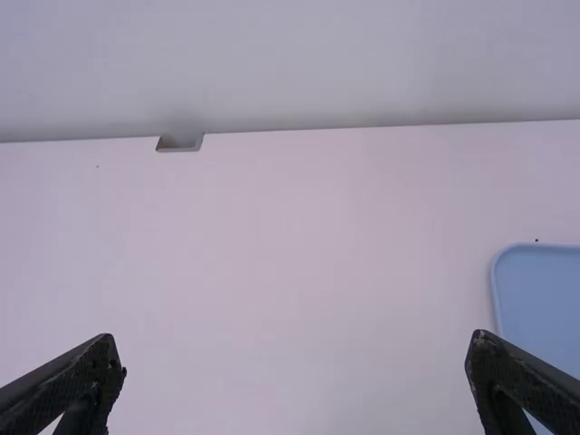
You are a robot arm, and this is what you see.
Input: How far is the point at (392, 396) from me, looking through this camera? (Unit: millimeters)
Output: Around 289 millimeters.
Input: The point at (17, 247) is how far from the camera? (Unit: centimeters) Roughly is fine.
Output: Around 43 centimeters.
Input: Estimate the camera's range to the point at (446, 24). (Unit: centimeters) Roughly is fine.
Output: Around 36 centimeters.
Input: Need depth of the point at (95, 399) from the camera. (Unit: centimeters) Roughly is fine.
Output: Around 8 centimeters.
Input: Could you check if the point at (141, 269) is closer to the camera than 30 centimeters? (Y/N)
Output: N.
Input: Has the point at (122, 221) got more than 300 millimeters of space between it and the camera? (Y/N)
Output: Y.
